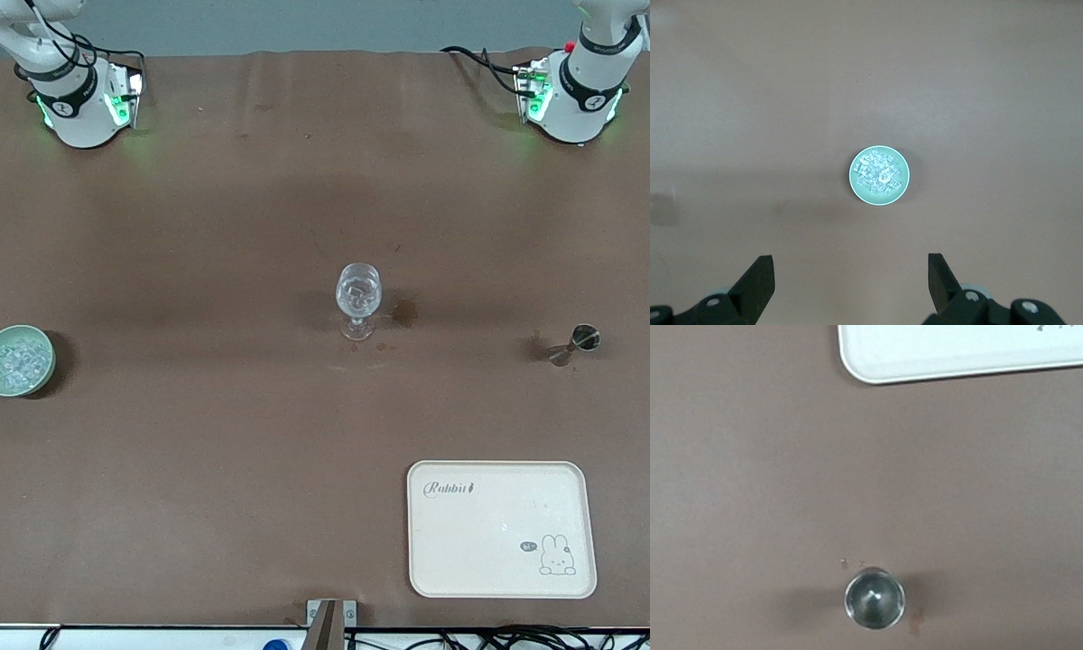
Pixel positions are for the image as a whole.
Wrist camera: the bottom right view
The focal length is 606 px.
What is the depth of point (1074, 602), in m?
0.596
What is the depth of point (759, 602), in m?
0.604
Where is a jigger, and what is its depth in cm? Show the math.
Location: (871, 599)
Edge pixels: (875, 568), (875, 630)
Size in pixels = 630 - 568 = 62 px
Physical size ≈ 5.2 cm
Distance from the camera = focal length * physical size / size in pixels = 606 * 5.2 / 62 = 50.8 cm
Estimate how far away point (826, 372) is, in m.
0.583
